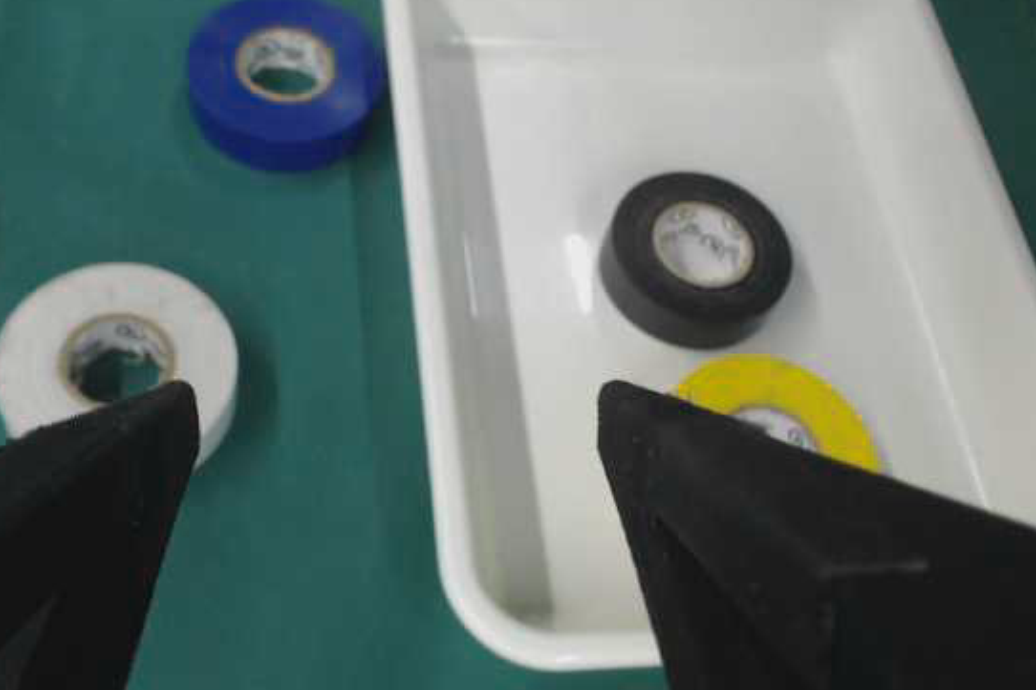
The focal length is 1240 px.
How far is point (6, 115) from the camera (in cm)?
45.1
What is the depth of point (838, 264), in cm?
47.1
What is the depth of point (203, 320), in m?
0.401
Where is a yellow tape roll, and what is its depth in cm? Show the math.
Position in the image: (771, 392)
Endpoints: (700, 367), (869, 434)
Span in pixels = sqrt((869 - 700)^2 + (434 - 367)^2) = 182 px
Actual span: about 5.9 cm
Depth = focal length * actual span / span in pixels = 1240 * 5.9 / 182 = 40.2 cm
